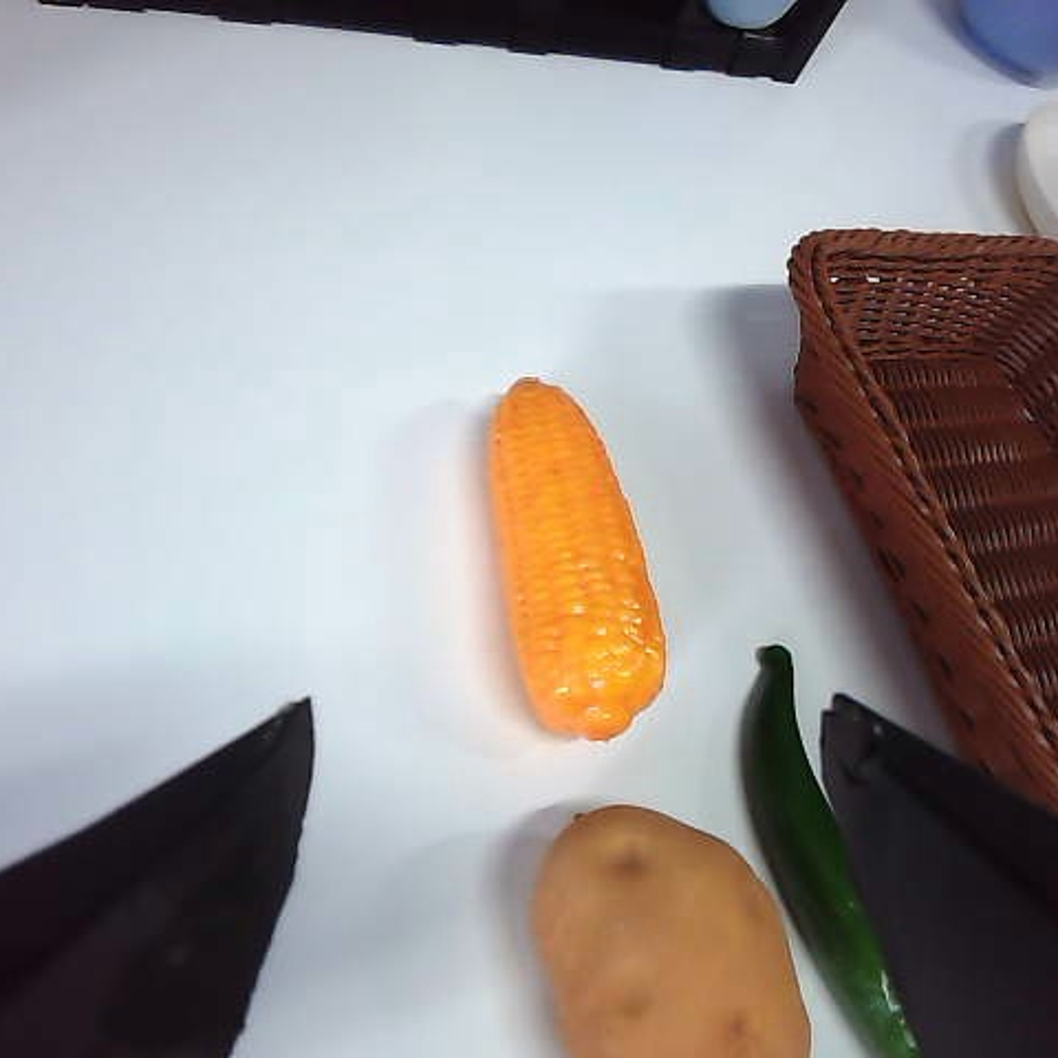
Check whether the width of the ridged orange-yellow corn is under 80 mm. yes
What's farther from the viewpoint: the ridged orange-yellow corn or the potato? Given the ridged orange-yellow corn and the potato, the farther one from the lens is the ridged orange-yellow corn.
